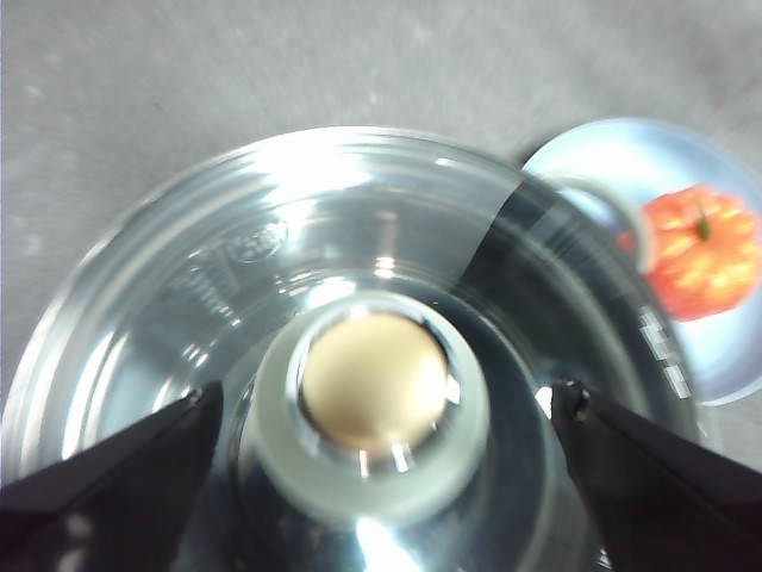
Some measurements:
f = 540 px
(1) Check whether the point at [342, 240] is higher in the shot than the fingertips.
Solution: yes
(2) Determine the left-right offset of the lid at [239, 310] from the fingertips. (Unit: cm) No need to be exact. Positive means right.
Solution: -7
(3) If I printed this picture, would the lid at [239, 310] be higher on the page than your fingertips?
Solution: yes
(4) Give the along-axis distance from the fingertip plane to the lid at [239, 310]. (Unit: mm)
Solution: 114
